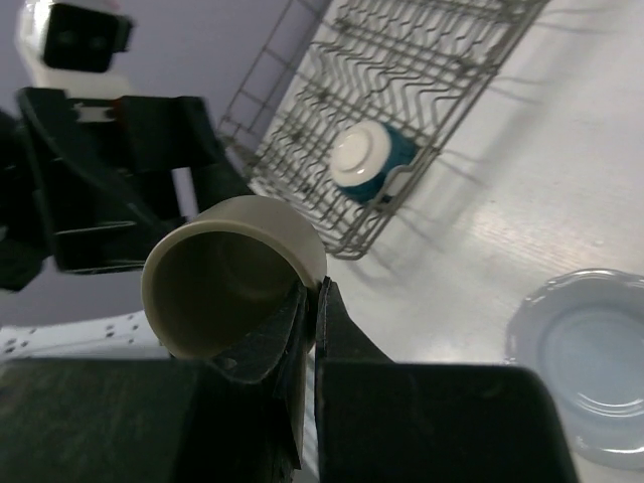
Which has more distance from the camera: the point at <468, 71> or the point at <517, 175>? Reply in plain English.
Of the point at <517, 175> and the point at <468, 71>, the more distant from the viewpoint is the point at <468, 71>.

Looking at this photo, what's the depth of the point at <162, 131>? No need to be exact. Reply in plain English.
The distance from the camera to the point at <162, 131> is 11 in.

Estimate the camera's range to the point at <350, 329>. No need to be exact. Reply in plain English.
The point at <350, 329> lies at roughly 4 in from the camera.

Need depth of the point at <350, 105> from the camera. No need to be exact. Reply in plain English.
Seen from the camera, the point at <350, 105> lies at a depth of 25 in.

